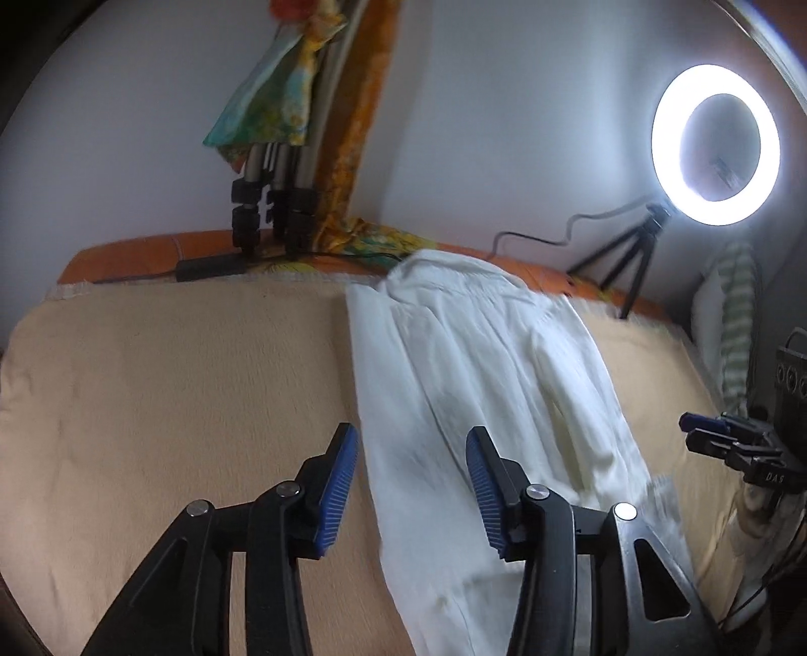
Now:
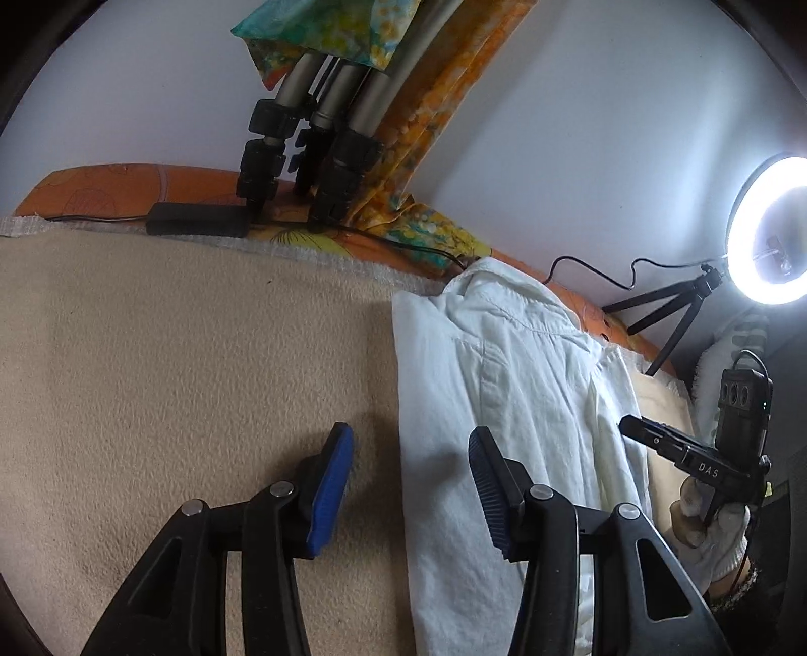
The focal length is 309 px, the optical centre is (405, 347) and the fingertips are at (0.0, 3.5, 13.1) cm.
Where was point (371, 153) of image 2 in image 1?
[313, 199]
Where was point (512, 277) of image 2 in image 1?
[444, 259]
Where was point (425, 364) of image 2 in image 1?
[367, 327]
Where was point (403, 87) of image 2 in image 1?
[321, 149]
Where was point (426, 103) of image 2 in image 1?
[342, 154]
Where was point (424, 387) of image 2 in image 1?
[369, 343]
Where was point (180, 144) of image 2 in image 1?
[183, 217]
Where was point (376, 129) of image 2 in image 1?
[312, 182]
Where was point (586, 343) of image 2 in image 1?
[530, 298]
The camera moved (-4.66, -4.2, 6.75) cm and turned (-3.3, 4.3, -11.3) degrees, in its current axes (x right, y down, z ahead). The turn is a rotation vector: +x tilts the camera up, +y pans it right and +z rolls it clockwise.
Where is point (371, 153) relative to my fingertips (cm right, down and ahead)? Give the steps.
In image 1: (313, 199)
Lens distortion: too large to triangulate
Depth ≈ 14.9 cm
Right of the camera ≈ -1.9 cm
Down from the camera ≈ -11.0 cm
Offset = (right, down, depth) − fingertips = (-1.9, -11.0, 14.9) − (0.0, 3.5, 13.1) = (-1.9, -14.5, 1.8) cm
Would closing now pinch that exact spot? no
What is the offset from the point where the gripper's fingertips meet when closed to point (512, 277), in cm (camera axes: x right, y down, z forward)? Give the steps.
In image 1: (444, 259)
Lens distortion: small
Without the rotation = (444, 259) rotated by (3.3, -4.3, 11.3) degrees = (440, 248)
Parallax in x = 440 − 512 = -72 px
Pixels from centre = 440 − 405 = 35 px
Depth = (focal length × move right − pixels from centre × move ahead) / parallax = (309 × (-4.66) − 35 × 6.75) / (-72) = (-1439.94 − 236.25) / (-72) = -1676.19 / (-72) = 23.3 cm
Right of the camera ≈ 8.6 cm
Down from the camera ≈ -5.6 cm
Offset = (right, down, depth) − fingertips = (8.6, -5.6, 23.3) − (0.0, 3.5, 13.1) = (8.6, -9.1, 10.2) cm
Would closing now pinch that exact spot? no
